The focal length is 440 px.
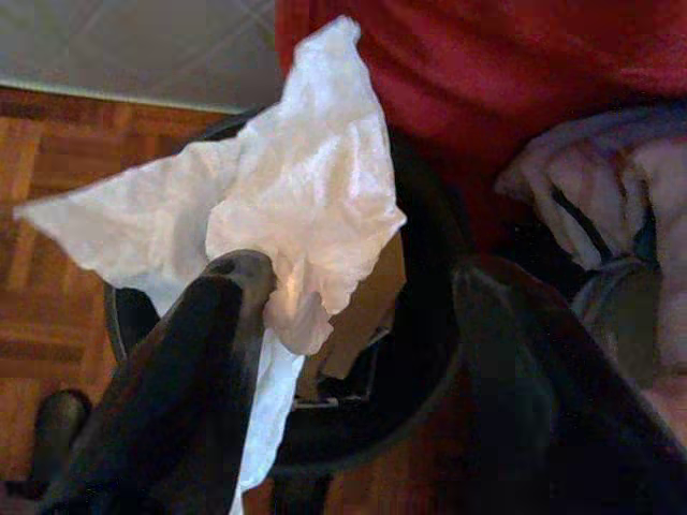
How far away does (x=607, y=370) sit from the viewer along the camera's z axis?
0.062m

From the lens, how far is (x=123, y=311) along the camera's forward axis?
0.335 meters

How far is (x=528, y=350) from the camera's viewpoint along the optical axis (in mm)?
66

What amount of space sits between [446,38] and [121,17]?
16.64 inches

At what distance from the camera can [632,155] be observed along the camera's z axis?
11.07 inches

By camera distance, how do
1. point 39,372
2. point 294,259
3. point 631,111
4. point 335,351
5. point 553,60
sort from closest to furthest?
1. point 294,259
2. point 553,60
3. point 631,111
4. point 335,351
5. point 39,372

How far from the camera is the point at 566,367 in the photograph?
0.201ft

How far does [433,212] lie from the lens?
38.6 centimetres

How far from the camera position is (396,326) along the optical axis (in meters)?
0.460

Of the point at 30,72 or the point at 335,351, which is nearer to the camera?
the point at 335,351

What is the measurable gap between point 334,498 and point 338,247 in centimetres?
58.5

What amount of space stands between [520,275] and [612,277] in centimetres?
34.7

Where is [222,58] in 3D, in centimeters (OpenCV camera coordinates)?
(-15.4, -25.1, 54.1)

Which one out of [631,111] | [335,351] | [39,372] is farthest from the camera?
[39,372]

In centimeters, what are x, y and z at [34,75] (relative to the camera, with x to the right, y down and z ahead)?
(-45.0, -26.3, 61.8)

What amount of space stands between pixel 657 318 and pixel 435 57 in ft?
0.735

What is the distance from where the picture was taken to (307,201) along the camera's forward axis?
11.4 cm

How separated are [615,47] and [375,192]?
0.170 metres

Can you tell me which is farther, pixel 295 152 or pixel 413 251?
pixel 413 251

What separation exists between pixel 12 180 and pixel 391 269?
595 millimetres

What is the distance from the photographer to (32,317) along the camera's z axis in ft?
1.985

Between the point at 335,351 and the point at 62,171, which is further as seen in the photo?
the point at 62,171

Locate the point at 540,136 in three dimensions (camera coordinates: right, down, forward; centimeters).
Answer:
(17.3, -10.5, 37.6)
